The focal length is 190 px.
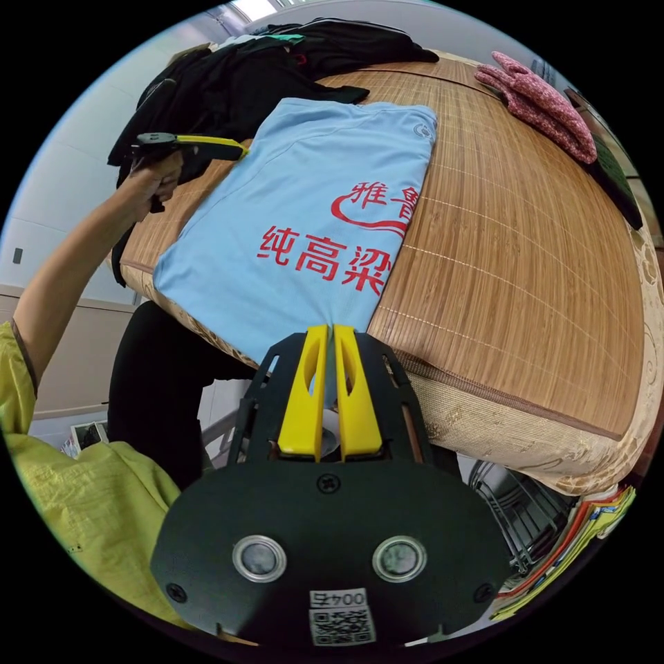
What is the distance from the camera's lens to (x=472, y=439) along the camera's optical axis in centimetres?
18.9

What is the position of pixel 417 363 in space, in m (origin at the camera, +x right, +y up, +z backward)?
(0.096, -0.030, -0.206)

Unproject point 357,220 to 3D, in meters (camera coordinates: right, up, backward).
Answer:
(0.030, 0.142, -0.211)

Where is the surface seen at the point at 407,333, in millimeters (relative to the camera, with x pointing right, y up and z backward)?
(86, 3, -212)

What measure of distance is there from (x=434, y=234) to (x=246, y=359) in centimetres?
33.8

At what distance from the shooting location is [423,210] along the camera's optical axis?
214 mm

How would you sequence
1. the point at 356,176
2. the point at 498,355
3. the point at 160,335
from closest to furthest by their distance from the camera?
the point at 498,355, the point at 356,176, the point at 160,335

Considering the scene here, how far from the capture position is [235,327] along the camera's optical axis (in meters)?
0.259

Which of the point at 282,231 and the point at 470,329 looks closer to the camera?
the point at 470,329

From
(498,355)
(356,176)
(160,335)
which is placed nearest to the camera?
(498,355)

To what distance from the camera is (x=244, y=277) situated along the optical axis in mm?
250

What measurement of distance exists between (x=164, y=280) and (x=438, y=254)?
486 millimetres

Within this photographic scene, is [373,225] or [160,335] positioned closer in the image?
[373,225]

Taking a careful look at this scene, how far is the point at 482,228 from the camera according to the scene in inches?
7.46

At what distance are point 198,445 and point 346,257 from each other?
0.641 m

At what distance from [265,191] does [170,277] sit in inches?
9.74

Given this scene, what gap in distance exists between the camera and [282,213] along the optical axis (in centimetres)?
23.8

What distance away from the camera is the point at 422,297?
0.689 ft

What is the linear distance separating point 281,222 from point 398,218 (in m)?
0.157

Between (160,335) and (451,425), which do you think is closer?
(451,425)

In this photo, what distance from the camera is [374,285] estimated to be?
0.204 m

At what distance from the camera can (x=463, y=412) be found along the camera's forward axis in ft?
0.623

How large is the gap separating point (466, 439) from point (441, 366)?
0.363ft
